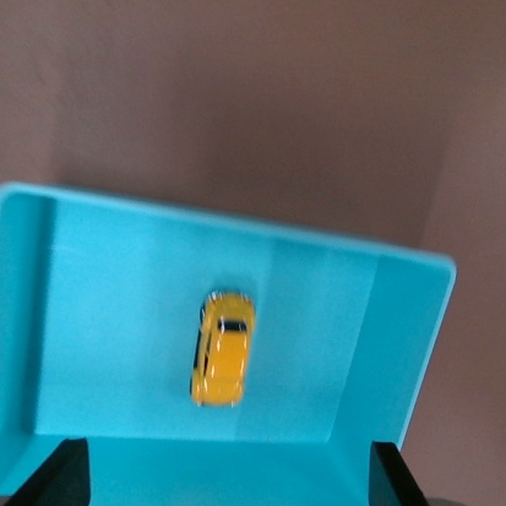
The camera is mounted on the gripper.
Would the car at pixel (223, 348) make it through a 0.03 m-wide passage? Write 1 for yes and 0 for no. 0
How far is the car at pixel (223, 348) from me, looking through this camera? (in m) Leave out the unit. 0.390
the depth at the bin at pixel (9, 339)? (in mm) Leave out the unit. 319
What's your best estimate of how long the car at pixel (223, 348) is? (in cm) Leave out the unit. 10.1
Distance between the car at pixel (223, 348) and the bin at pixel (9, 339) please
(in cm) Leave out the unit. 15.7
